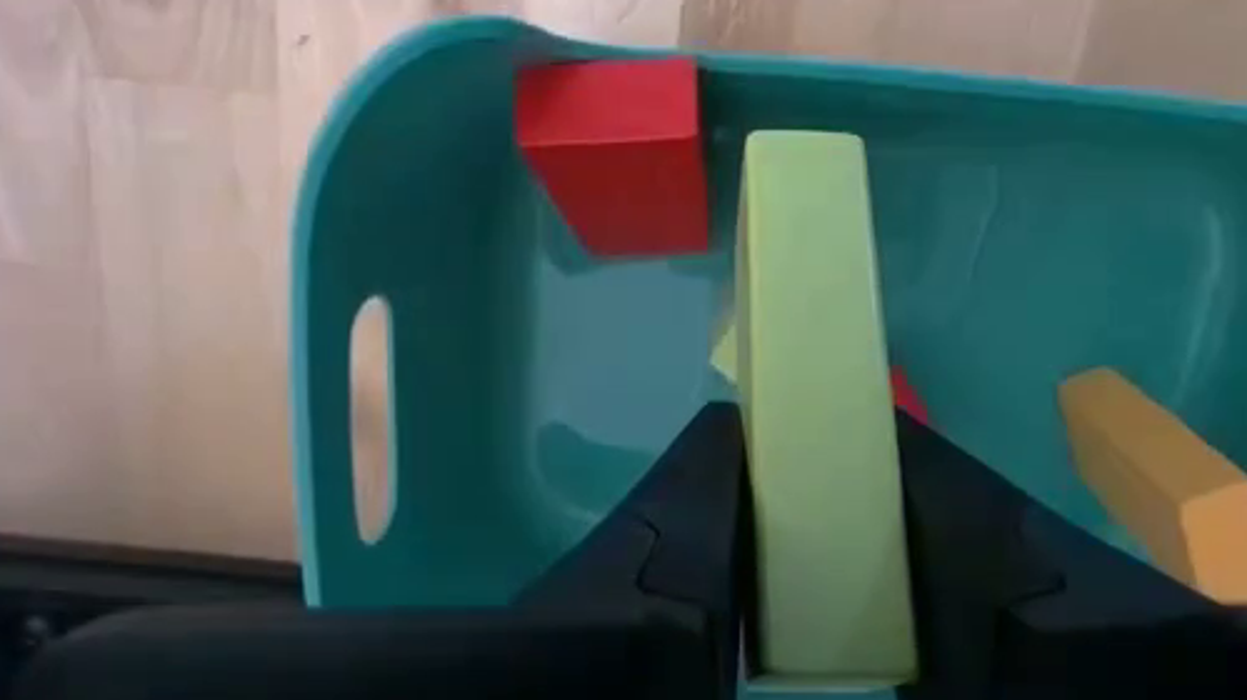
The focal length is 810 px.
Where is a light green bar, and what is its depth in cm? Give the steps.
Location: (820, 408)
Opposite edges: (740, 414), (892, 405)
Span in pixels = sqrt((892 - 740)^2 + (414 - 405)^2) = 152 px
Physical span: about 1.6 cm
Depth = focal length * physical span / span in pixels = 810 * 1.6 / 152 = 8.5 cm
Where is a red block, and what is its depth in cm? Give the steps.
Location: (616, 151)
Opposite edges: (526, 161), (701, 155)
Span in pixels = sqrt((701 - 526)^2 + (161 - 155)^2) = 175 px
Physical span: about 3.0 cm
Depth = focal length * physical span / span in pixels = 810 * 3.0 / 175 = 13.9 cm
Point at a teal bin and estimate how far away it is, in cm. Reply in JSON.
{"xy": [408, 171], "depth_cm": 13.9}
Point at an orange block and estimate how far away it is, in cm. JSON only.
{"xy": [1170, 488], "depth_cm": 15.3}
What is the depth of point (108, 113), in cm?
19.3
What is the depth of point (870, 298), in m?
0.092
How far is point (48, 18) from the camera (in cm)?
18.7
